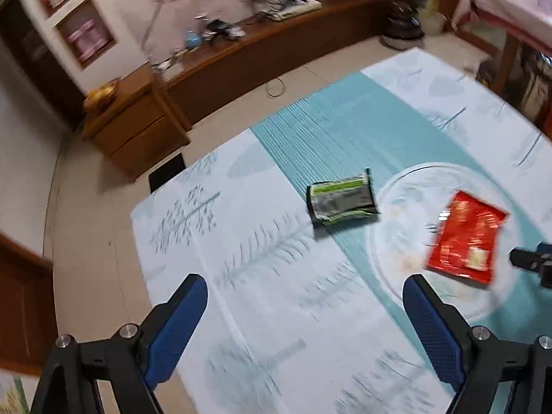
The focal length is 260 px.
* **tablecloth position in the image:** (269, 301)
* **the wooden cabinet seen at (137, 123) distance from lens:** 1131 mm
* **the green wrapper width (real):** 46 mm
